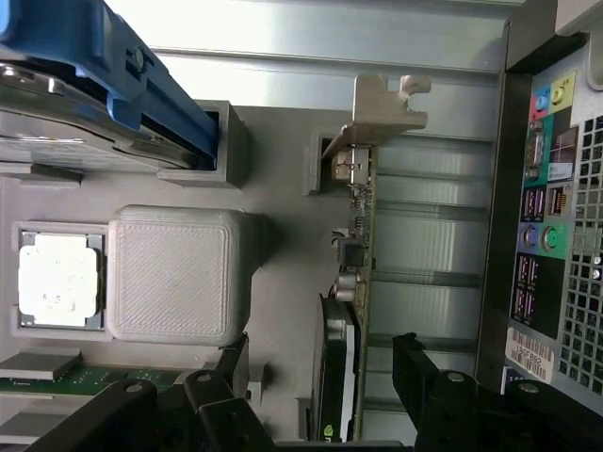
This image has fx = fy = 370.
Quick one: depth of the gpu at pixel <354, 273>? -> 14.8 centimeters
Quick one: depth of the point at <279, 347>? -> 21.8 centimeters
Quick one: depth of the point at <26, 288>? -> 20.0 centimeters
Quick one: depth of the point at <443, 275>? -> 21.9 centimeters
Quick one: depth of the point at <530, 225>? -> 19.2 centimeters
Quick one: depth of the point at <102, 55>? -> 7.1 centimeters
